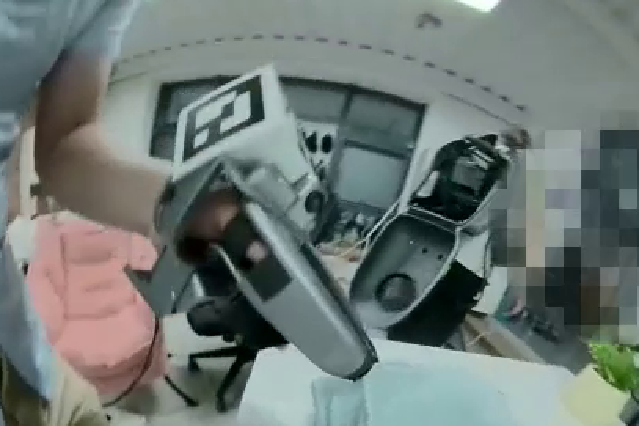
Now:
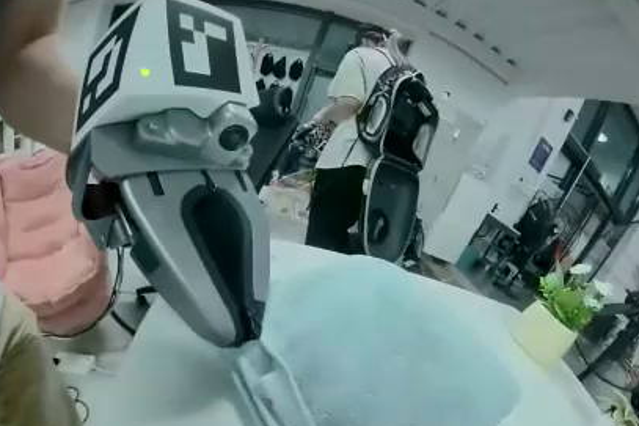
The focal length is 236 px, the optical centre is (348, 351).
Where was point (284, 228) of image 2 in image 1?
hidden
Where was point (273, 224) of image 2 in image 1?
hidden
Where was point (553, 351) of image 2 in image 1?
[608, 415]
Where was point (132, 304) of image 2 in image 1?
[184, 368]
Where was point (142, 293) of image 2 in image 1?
[194, 358]
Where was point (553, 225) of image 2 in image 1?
[586, 262]
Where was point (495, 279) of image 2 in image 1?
[534, 324]
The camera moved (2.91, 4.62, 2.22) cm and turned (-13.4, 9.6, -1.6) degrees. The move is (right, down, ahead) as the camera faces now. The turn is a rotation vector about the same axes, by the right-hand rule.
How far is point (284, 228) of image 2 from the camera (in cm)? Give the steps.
Same point in image 1: hidden, so can't triangulate
Depth by eye ≈ 229.5 cm
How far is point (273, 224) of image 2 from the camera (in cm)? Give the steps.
Same point in image 1: hidden, so can't triangulate
Depth by eye ≈ 227.5 cm
